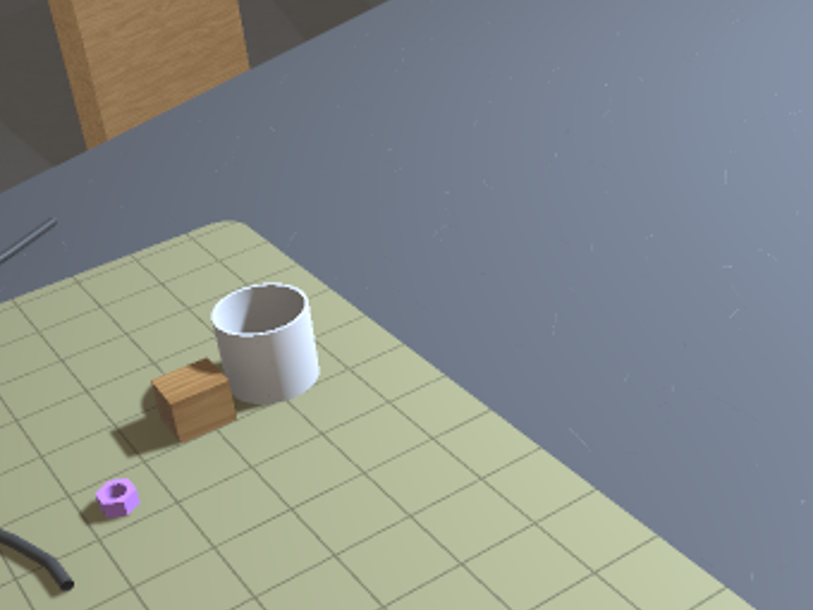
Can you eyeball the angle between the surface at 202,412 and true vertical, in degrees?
0
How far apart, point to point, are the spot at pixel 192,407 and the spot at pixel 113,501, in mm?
49
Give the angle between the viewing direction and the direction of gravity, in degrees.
59
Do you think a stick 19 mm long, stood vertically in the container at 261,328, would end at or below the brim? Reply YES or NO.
YES
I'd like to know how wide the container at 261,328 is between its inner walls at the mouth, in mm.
36
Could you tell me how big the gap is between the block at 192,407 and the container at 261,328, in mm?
5
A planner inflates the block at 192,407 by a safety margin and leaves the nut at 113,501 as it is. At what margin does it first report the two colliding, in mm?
30
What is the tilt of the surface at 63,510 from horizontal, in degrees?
0
